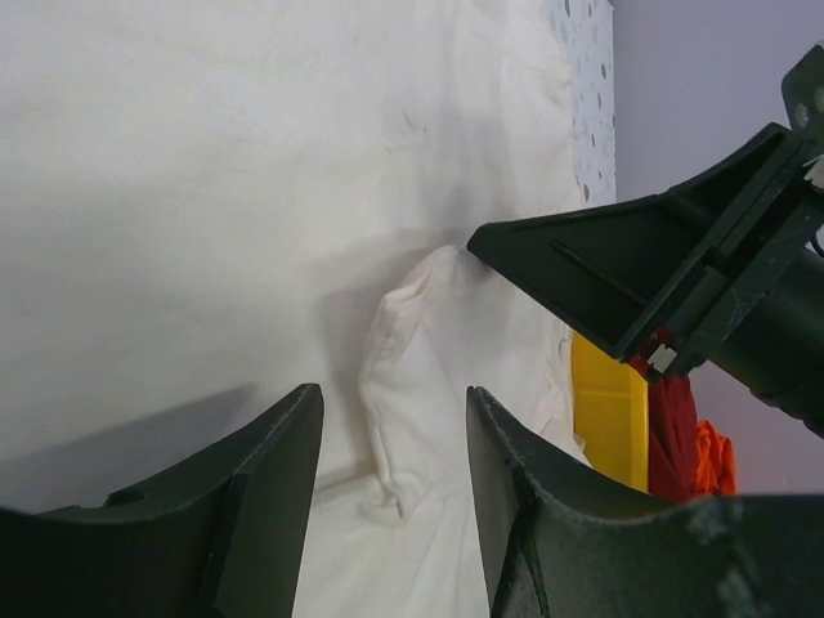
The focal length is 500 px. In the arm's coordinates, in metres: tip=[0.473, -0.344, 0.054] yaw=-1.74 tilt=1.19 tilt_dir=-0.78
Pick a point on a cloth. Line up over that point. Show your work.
Cloth: pixel (393, 550)
Where the gripper would land: (299, 386)
Gap right in the picture ≈ 0.059 m
Gap up in the picture ≈ -0.078 m
Picture right, in the arm's axes = (cos(yaw), sin(yaw)) = (cos(-1.74), sin(-1.74)) = (-0.168, -0.986)
Picture up, in the arm's axes = (-sin(yaw), cos(yaw)) = (0.986, -0.168)
Move = gap right · picture right + gap up · picture up = 0.059 · (-0.168, -0.986) + (-0.078) · (0.986, -0.168) = (-0.087, -0.045) m
Target = tip + move = (0.473, -0.344) + (-0.087, -0.045) = (0.386, -0.389) m
Distance to move = √((-0.087)² + (-0.045)²) = 0.098 m
Lined up before moving (within 0.02 m)? 0.098 ≥ 0.02, so no
